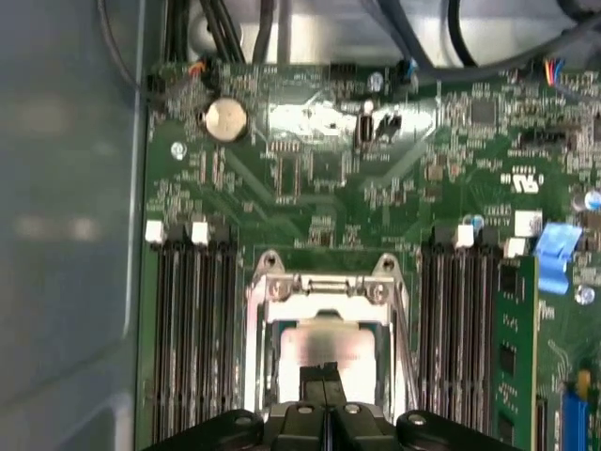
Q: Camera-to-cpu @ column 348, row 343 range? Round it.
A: 17 cm
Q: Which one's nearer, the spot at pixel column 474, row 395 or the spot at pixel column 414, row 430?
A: The spot at pixel column 414, row 430
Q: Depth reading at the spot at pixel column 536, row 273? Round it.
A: 14 cm
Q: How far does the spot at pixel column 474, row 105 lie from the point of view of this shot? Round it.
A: 18 cm
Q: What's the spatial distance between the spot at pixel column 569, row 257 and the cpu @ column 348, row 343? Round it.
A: 11 cm
